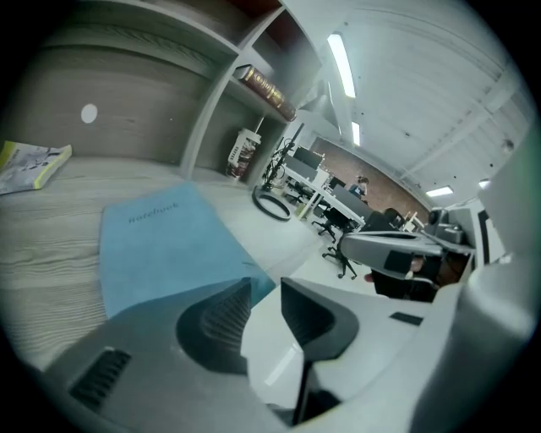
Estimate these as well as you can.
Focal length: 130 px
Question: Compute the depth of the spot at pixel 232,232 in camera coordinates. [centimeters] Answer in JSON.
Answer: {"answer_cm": 23.3}

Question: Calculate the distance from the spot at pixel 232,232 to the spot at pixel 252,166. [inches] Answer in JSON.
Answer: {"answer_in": 13.3}

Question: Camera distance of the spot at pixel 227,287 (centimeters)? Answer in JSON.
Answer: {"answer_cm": 8.4}

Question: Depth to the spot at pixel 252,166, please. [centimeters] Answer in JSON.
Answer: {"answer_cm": 48.2}

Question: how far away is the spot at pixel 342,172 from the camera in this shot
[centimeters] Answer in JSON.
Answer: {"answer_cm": 453.5}

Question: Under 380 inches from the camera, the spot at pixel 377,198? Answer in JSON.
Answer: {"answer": true}

